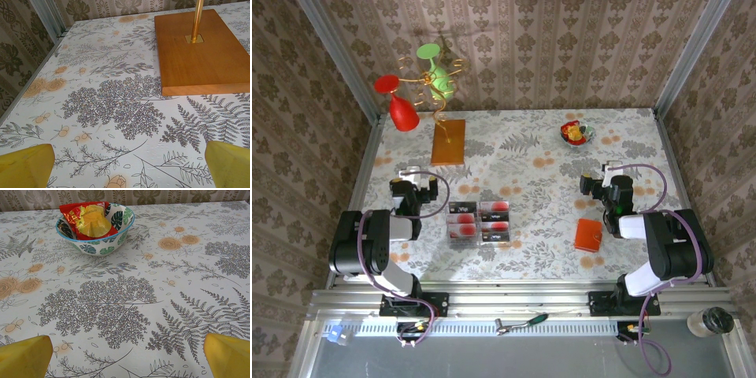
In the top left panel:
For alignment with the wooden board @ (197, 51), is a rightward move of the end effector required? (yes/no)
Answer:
Yes
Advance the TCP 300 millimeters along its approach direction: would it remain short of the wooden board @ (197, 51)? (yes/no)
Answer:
No
